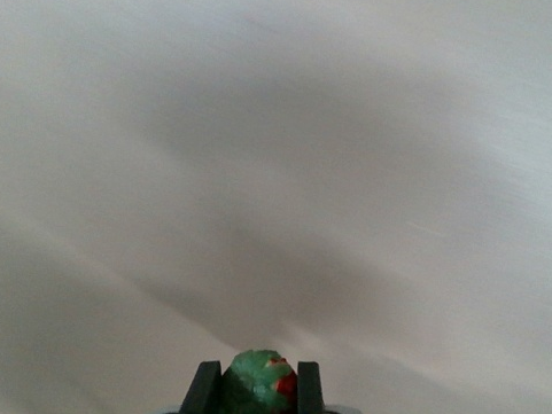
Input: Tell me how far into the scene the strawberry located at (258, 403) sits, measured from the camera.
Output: I'd estimate 0.141 metres.
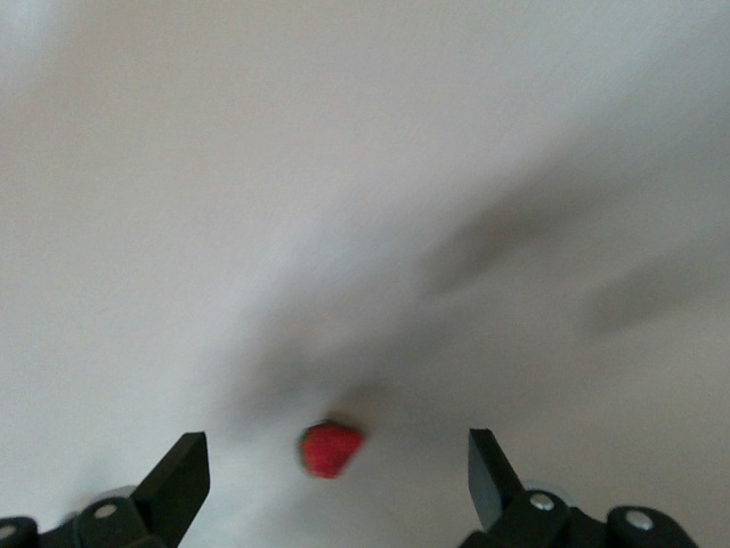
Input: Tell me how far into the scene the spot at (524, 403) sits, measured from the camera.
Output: I'd estimate 0.220 metres.
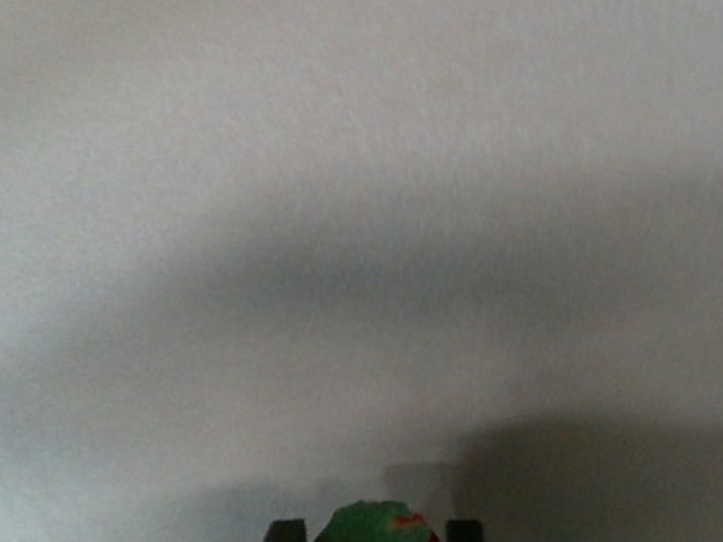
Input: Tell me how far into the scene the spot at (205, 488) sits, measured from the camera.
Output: I'd estimate 0.199 metres.
